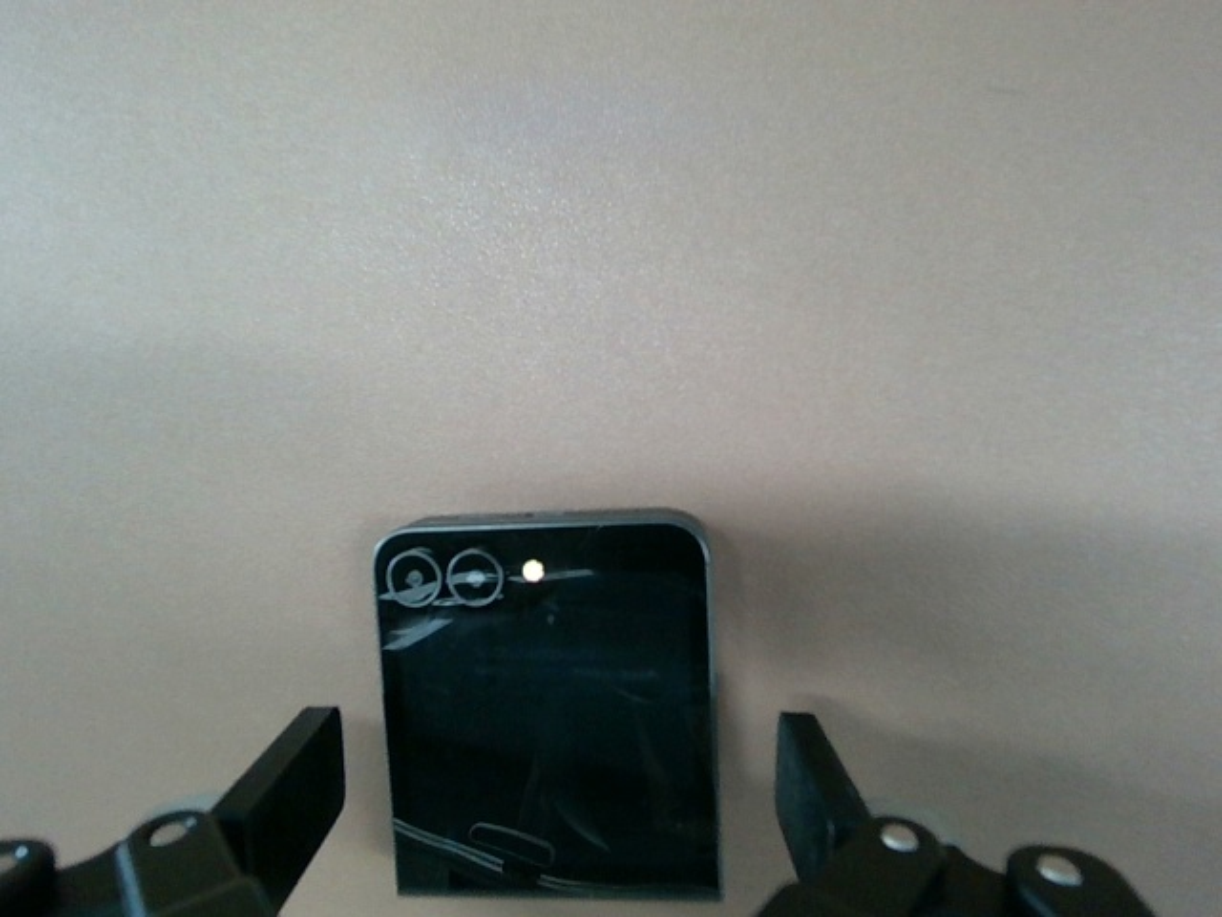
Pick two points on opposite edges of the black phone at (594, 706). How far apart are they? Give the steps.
Real size ≈ 7.0 cm
Endpoints: (387, 714), (713, 702)
Size in the image = √((713 - 387)² + (714 - 702)²) = 326 px
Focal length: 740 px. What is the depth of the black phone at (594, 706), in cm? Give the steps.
Depth = focal length × real size / size in the image = 740 × 7.0 / 326 = 15.9 cm
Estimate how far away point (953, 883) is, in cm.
10.1
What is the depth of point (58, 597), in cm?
18.2
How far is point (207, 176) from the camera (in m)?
0.17
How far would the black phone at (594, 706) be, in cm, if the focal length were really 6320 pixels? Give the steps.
Depth = focal length × real size / size in the image = 6320 × 7.0 / 326 = 135.7 cm
